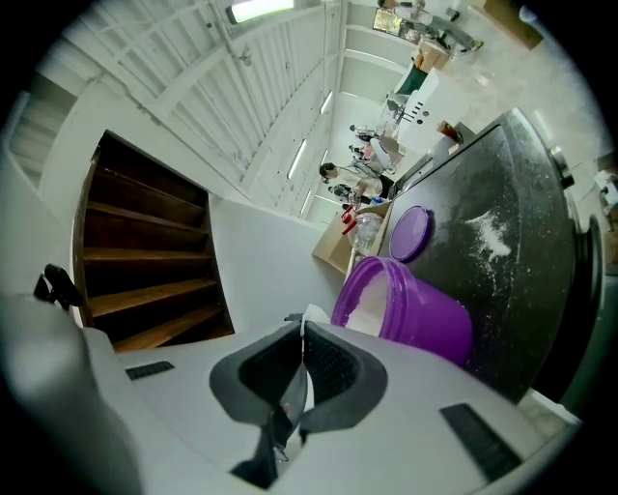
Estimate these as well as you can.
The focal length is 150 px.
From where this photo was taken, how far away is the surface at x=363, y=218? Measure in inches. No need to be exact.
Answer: 31 in
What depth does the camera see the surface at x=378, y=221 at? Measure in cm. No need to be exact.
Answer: 76 cm
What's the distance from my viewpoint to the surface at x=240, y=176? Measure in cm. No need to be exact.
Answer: 206 cm
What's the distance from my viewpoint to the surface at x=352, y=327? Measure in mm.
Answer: 227 mm
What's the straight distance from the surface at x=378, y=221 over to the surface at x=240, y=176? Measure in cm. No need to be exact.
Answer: 218 cm
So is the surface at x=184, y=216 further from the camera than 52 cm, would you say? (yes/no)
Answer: Yes
